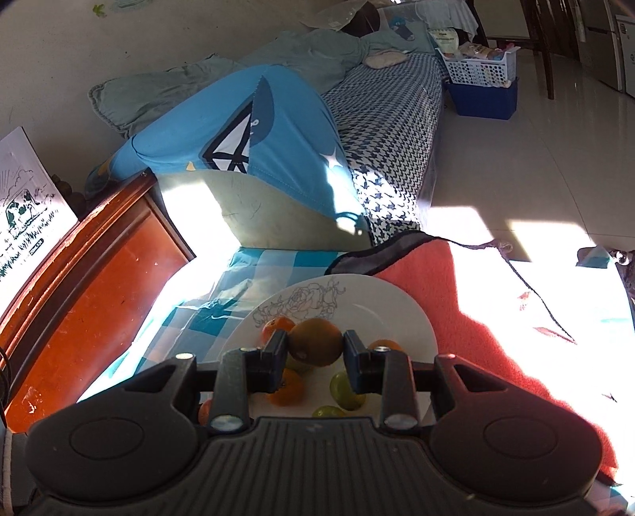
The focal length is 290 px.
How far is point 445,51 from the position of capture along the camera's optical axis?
1092 mm

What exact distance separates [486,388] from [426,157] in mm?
810

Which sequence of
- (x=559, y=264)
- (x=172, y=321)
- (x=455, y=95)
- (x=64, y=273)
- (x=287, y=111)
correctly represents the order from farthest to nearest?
(x=455, y=95) > (x=559, y=264) > (x=172, y=321) > (x=64, y=273) > (x=287, y=111)

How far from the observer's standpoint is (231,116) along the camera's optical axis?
27.9cm

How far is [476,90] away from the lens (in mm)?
1143

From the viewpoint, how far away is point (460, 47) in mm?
1007

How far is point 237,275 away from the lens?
39.7 centimetres

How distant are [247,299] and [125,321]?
21.3 cm

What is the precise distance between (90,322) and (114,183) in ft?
0.909

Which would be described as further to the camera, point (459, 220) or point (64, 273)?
point (459, 220)

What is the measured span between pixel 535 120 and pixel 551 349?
5.147 feet

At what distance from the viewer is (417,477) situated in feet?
0.130

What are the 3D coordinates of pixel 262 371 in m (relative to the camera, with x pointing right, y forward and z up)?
(-0.017, 0.094, -0.035)

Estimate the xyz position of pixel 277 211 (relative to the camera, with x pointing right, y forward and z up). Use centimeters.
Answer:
(-4.3, 35.8, 6.8)

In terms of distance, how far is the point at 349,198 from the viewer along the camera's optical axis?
0.330 m

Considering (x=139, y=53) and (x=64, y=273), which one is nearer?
(x=64, y=273)

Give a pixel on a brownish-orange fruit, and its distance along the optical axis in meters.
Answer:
(315,346), 0.131 meters

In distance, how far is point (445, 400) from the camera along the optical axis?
69 millimetres
